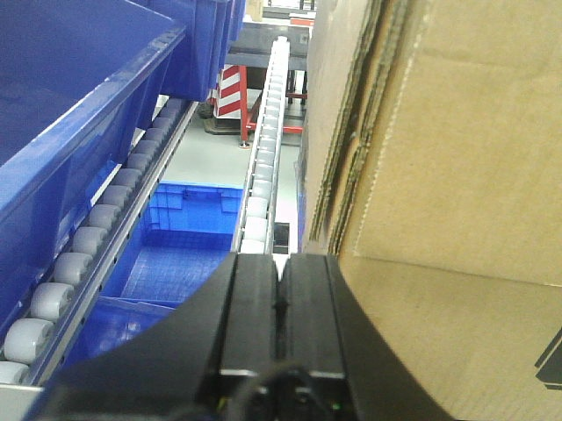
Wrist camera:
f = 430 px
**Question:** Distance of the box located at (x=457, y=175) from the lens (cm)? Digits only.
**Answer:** 15.3

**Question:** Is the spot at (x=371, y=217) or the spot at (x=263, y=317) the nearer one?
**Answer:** spot at (x=263, y=317)

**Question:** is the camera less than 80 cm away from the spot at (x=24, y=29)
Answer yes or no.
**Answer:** yes

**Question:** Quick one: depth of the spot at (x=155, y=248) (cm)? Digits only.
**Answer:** 119.8

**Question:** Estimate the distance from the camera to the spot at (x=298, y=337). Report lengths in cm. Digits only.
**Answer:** 7.9

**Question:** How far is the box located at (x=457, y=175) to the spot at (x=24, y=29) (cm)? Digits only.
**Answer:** 60.8

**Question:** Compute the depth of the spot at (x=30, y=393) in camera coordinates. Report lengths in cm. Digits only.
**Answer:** 24.9

